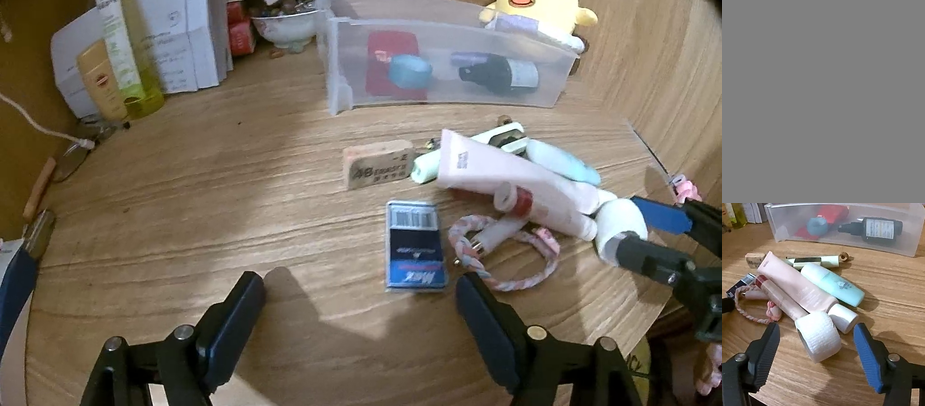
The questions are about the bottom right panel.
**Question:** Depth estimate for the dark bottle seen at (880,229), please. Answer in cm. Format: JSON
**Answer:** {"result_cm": 20}

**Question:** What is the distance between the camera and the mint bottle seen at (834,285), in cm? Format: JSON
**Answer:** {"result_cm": 16}

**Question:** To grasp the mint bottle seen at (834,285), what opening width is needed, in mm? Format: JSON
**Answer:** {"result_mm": 21}

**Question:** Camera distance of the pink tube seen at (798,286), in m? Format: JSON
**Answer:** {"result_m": 0.17}

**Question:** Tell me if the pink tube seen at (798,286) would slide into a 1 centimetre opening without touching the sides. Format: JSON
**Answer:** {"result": false}

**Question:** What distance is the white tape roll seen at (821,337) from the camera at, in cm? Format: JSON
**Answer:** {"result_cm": 11}

